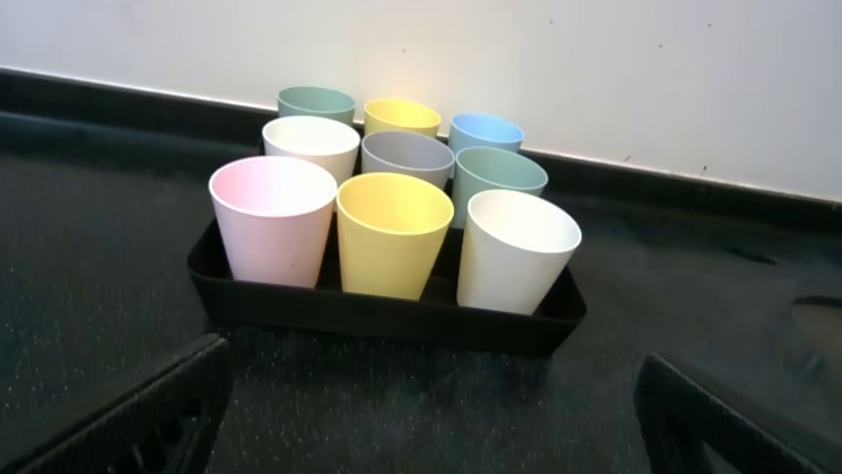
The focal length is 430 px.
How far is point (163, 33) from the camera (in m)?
0.437
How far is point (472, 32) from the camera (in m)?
0.434
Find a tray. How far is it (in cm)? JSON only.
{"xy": [430, 321], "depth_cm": 27.7}
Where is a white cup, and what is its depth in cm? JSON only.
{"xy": [530, 254], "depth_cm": 25.1}
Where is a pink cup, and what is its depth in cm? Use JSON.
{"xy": [272, 191], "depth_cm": 29.2}
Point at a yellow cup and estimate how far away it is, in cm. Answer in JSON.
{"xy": [396, 210], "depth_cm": 30.5}
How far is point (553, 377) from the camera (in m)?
0.288
